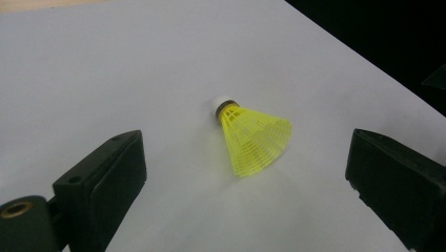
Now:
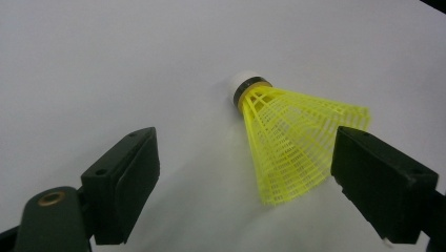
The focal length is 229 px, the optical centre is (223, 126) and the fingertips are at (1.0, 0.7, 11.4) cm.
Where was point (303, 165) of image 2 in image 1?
[258, 154]
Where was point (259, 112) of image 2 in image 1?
[231, 122]
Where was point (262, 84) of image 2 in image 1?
[233, 105]
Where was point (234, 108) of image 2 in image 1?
[215, 120]
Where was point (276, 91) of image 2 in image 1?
[241, 109]
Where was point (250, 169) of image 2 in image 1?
[227, 157]
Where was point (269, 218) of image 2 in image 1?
[238, 186]
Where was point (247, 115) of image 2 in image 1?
[224, 124]
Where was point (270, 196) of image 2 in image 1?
[239, 172]
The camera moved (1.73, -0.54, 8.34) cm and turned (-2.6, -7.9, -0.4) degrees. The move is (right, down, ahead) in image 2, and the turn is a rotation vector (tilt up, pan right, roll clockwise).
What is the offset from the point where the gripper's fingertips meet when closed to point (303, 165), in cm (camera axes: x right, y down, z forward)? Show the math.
Match in image 1: (258, 154)
Lens distortion: small
Corrected for the turn = (258, 154) rotated by (2.6, 7.9, 0.4) degrees = (291, 145)
Disparity in y = 145 - 165 = -20 px
Pixels from centre = 145 - 126 = 19 px
Depth = (focal length * move down - pixels from centre * move ahead) / disparity = (229 * (-0.54) - 19 * 8.34) / (-20) = (-123.66 - 158.46) / (-20) = -282.12 / (-20) = 14.1 cm
Right of the camera = (x - centre x) * depth / focal length = (303 - 223) * 14.1 / 229 = 4.9 cm
Down from the camera = (y - centre y) * depth / focal length = (165 - 126) * 14.1 / 229 = 2.4 cm
Offset = (right, down, depth) - fingertips = (4.9, 2.4, 14.1) - (1.0, 0.7, 11.4) = (3.9, 1.7, 2.7) cm
Would closing now pinch that exact spot? no
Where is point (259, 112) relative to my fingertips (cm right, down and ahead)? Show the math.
Match in image 1: (231, 122)
Lens distortion: small
Corrected for the turn = (231, 122) rotated by (2.6, 7.9, 0.4) degrees = (263, 112)
Disparity in x = 263 - 259 = 4 px, too small to triangulate
Depth: about 12.1 cm
Right of the camera = (x - centre x) * depth / focal length = (259 - 223) * 12.1 / 229 = 1.9 cm
Down from the camera = (y - centre y) * depth / focal length = (112 - 126) * 12.1 / 229 = -0.7 cm
Offset = (right, down, depth) - fingertips = (1.9, -0.7, 12.1) - (1.0, 0.7, 11.4) = (0.9, -1.4, 0.7) cm
Would closing now pinch that exact spot? maybe
